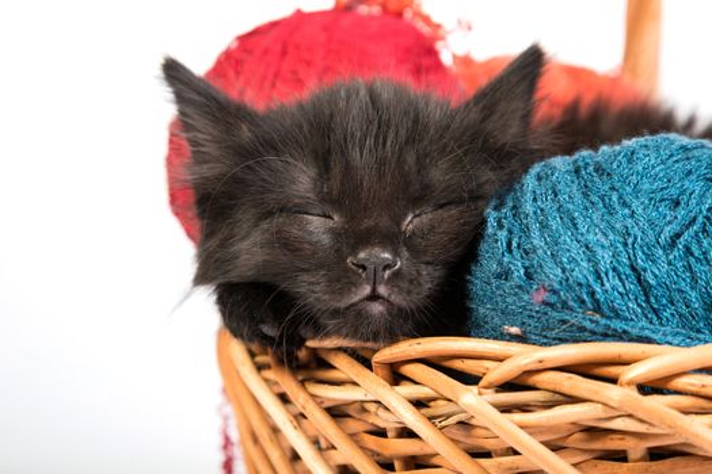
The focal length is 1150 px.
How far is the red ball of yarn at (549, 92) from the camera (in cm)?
40.9
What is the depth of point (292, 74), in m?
0.381
